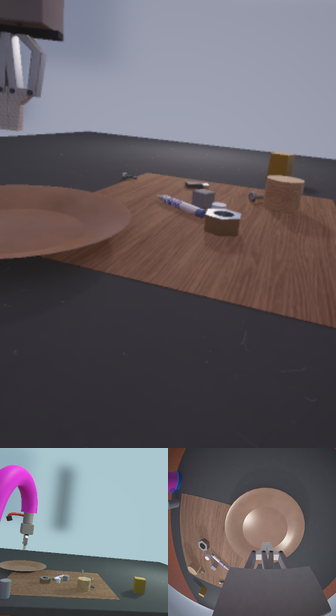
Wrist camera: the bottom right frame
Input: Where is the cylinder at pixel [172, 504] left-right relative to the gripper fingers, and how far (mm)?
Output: Left: 317 millimeters
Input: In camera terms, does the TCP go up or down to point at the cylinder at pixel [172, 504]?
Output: Up
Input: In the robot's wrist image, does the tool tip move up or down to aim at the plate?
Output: Up
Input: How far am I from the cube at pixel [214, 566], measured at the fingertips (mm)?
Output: Roughly 258 millimeters
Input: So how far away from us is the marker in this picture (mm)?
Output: Roughly 286 millimeters
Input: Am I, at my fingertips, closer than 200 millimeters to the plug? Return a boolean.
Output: False
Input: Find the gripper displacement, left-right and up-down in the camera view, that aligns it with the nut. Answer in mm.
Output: Left: 226 millimeters, down: 69 millimeters
